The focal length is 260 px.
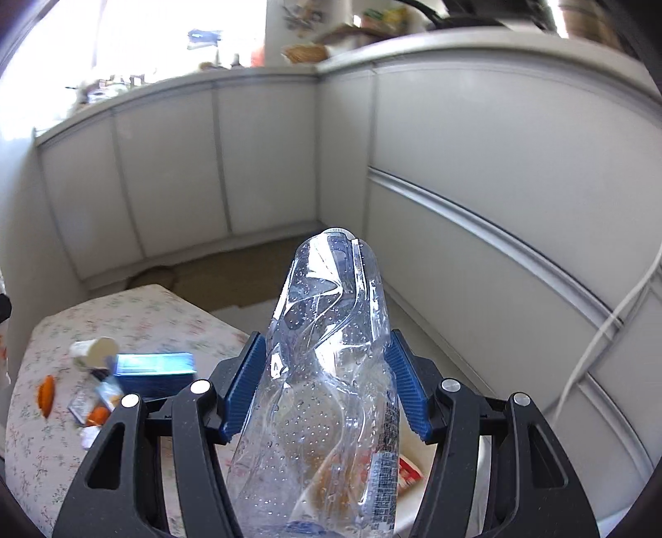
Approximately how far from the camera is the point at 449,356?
0.628 meters

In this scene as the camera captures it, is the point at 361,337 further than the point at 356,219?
No

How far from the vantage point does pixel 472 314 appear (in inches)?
19.05

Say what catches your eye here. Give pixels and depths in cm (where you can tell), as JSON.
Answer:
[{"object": "blue box", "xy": [155, 366], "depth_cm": 24.6}, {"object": "white cable", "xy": [600, 331]}, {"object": "crushed clear plastic bottle", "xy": [327, 352]}]

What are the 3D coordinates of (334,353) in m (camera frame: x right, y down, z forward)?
(0.004, 0.033, 0.103)

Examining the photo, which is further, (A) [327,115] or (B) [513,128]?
(A) [327,115]

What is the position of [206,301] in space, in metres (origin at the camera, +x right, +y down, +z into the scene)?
(-0.418, 0.097, 0.823)

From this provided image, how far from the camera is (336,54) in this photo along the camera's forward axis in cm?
63.9

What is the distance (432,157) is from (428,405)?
21.29 inches

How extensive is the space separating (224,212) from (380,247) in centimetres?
63.0

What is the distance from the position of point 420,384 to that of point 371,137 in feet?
2.347

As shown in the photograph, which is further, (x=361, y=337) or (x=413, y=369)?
(x=361, y=337)

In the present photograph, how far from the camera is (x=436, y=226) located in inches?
20.85

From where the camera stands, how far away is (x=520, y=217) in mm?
330

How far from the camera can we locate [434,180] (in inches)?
19.51

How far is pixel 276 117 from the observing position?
82.9cm

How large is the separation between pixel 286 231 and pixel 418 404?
3.635 ft

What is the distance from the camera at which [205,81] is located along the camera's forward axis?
633mm
